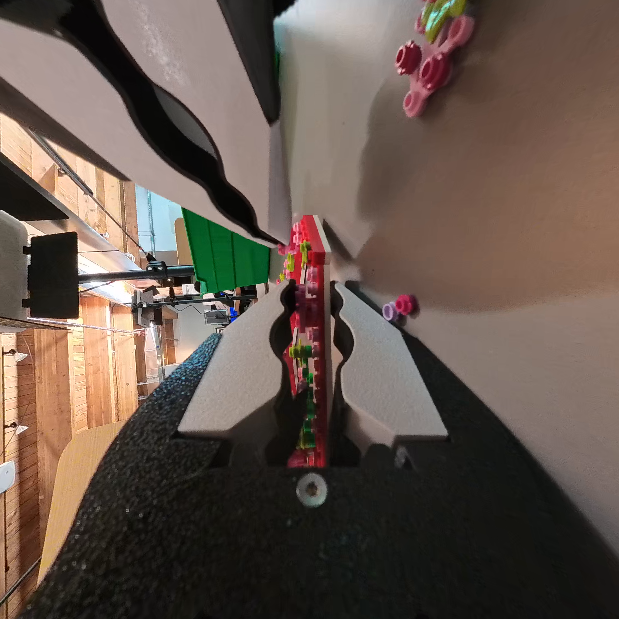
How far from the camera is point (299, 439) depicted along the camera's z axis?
12.6 centimetres

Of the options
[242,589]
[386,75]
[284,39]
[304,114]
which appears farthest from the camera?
[284,39]

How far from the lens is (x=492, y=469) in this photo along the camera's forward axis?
5.7cm

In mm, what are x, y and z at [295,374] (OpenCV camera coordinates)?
(-8, 37, 146)

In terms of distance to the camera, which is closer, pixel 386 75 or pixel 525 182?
pixel 525 182

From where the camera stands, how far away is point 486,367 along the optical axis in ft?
0.228

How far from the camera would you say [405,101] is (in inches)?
3.22

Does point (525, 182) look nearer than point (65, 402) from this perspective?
Yes

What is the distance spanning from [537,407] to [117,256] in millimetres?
5222

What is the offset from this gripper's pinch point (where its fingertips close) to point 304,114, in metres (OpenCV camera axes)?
(-0.004, -0.123, 0.032)

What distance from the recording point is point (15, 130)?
135.63 inches

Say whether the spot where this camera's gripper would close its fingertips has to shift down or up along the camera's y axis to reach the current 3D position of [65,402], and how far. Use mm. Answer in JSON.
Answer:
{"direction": "down", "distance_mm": 1315}

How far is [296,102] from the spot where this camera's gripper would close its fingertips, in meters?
0.153

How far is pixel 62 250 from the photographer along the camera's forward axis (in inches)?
19.71

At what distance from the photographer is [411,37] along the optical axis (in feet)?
0.272

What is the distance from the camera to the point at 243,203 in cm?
11.4

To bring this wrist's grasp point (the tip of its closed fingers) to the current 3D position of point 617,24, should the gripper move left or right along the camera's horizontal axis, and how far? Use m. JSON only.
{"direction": "right", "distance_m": 0.049}

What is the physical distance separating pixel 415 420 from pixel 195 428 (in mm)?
55

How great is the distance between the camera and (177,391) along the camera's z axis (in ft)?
0.240

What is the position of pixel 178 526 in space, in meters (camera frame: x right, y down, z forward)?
(-0.023, 0.037, 0.045)

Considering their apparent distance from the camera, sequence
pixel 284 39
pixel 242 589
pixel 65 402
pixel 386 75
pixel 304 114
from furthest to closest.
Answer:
1. pixel 65 402
2. pixel 284 39
3. pixel 304 114
4. pixel 386 75
5. pixel 242 589

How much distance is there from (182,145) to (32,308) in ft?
1.953

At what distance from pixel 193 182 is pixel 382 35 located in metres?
0.089

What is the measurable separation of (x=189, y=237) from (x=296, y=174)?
0.166m

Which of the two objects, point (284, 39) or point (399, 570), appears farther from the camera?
point (284, 39)

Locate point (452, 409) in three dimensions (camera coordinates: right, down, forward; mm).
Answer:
(38, 27, 69)

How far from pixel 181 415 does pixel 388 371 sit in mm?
59
